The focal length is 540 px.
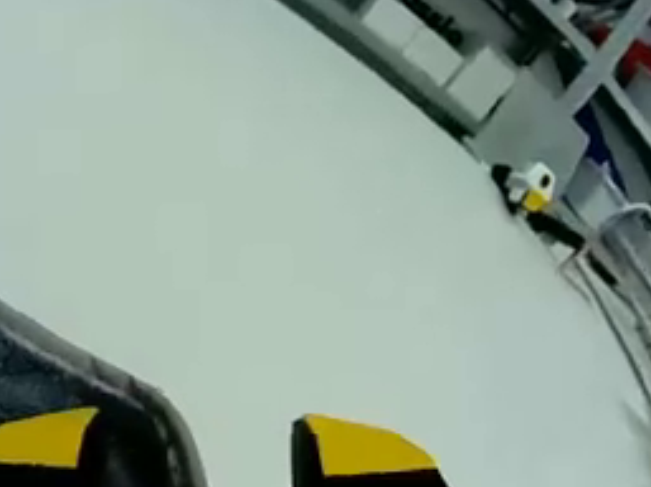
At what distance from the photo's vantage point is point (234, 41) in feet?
1.56

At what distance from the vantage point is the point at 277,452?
0.18 meters

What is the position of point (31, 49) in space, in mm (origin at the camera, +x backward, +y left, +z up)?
(-236, 150, 100)

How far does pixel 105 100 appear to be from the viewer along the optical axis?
0.830ft

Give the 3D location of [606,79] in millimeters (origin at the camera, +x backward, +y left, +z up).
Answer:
(-2001, -1240, 625)

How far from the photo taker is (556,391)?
41.9 centimetres

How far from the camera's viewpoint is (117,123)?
0.808 feet

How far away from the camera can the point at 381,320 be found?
29.2cm

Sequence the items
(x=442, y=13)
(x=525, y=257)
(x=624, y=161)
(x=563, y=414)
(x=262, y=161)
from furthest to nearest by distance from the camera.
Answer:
(x=624, y=161)
(x=442, y=13)
(x=525, y=257)
(x=563, y=414)
(x=262, y=161)

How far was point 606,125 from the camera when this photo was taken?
280.3 centimetres

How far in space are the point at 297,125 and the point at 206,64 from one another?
8.7 cm

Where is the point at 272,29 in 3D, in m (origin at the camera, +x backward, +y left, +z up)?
(-0.628, 0.059, 0.264)

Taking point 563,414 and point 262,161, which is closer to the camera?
point 262,161

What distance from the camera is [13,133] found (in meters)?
0.19

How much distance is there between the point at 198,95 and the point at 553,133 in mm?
1924

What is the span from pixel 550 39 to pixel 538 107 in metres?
0.85

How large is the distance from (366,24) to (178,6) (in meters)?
1.72

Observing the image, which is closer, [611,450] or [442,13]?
[611,450]

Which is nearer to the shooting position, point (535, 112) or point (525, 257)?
point (525, 257)

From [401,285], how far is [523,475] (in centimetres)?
14.5

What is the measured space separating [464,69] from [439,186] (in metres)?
1.76

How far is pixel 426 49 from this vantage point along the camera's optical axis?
2.11 m

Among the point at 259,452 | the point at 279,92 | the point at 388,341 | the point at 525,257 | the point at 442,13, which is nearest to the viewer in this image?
the point at 259,452
